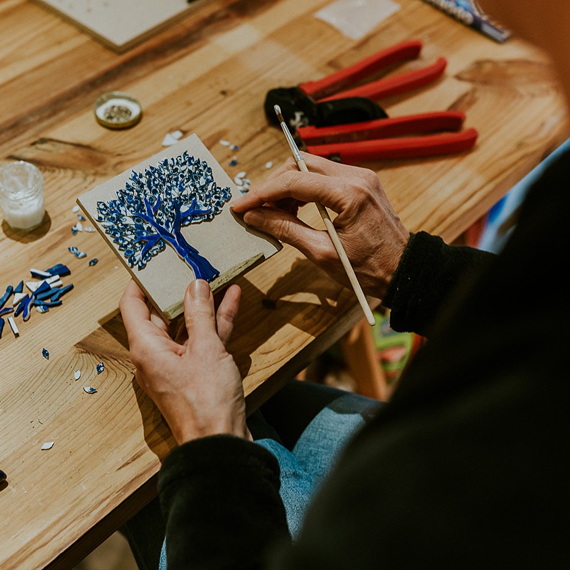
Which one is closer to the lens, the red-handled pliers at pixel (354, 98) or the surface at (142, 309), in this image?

The surface at (142, 309).

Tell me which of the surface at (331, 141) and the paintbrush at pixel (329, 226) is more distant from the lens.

The surface at (331, 141).

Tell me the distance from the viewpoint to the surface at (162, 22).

32.1 in.

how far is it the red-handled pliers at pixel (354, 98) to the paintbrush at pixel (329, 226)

6.7 in.

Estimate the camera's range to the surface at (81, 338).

24.2 in.

